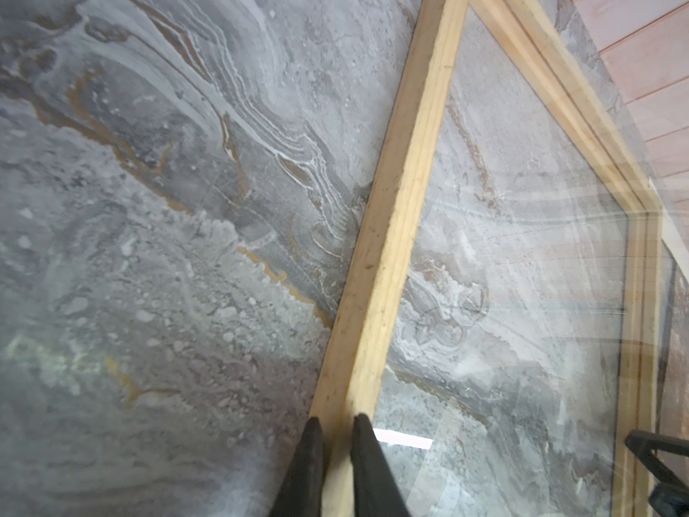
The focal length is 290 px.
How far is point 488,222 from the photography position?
181mm

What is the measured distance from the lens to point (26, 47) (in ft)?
0.245

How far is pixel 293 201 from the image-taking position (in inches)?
4.39

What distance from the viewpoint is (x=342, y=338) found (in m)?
0.110

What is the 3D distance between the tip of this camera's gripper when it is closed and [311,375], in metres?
0.023

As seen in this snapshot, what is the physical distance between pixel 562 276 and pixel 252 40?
0.252 metres

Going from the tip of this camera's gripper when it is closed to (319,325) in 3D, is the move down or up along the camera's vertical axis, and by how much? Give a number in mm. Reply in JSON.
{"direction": "up", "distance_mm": 29}

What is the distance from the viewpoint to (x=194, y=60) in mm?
96

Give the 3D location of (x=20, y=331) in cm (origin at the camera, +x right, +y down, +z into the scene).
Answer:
(-8.1, 1.7, 6.9)

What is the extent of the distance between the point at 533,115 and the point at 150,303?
26.3 cm

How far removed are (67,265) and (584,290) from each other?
1.078 ft

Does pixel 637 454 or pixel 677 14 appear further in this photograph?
pixel 677 14

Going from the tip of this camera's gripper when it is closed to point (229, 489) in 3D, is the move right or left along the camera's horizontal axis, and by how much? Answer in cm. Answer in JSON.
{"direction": "left", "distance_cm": 3.4}

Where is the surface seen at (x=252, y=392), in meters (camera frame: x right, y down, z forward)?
(-0.032, 0.043, 0.098)

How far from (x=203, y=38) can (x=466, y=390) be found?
188 millimetres

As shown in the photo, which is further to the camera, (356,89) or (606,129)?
(606,129)

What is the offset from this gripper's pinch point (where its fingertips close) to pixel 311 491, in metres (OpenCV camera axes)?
(-0.004, -0.004, -0.029)

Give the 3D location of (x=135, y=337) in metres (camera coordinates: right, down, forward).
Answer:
(-0.061, 0.021, 0.082)

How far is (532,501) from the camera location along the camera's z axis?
0.613 ft

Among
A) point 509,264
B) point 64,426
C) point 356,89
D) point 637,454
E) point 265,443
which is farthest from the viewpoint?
point 637,454

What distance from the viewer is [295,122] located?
115 mm

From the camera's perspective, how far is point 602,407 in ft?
0.839

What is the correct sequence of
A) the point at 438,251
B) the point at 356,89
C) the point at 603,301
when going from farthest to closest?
the point at 603,301, the point at 438,251, the point at 356,89

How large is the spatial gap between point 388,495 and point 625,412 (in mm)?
336

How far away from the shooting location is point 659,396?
0.333m

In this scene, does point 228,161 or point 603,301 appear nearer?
point 228,161

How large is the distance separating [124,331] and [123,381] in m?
0.013
